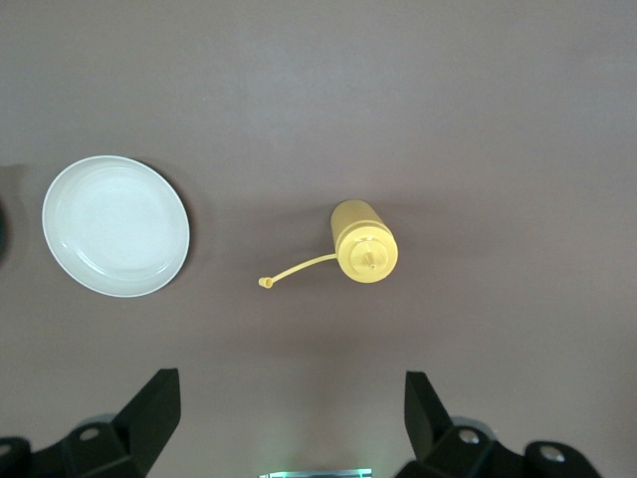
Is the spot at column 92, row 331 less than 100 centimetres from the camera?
yes
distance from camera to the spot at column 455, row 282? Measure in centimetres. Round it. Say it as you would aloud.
fifty-eight centimetres
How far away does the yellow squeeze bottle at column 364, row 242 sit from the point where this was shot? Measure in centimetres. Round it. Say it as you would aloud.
thirty-eight centimetres
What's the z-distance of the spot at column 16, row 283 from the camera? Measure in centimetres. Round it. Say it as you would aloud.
fifty-seven centimetres
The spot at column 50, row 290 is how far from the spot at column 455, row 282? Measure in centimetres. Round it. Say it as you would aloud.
sixty-one centimetres
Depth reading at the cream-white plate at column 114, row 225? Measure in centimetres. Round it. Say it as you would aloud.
fifty-four centimetres
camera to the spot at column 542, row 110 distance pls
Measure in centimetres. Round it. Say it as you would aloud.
fifty-two centimetres
